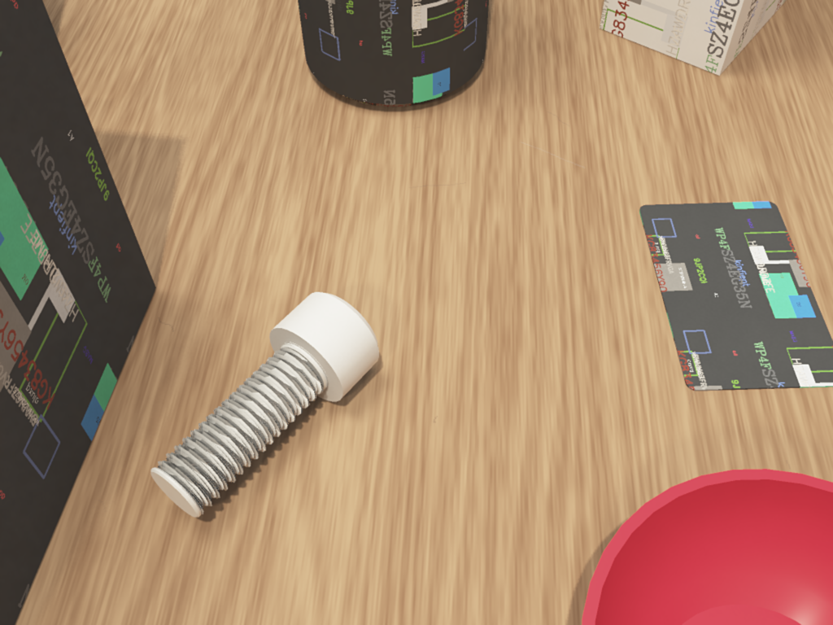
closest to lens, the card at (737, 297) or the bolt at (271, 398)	The bolt
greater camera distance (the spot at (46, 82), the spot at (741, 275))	The spot at (741, 275)
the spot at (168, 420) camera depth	10.8 inches
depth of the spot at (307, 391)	10.2 inches
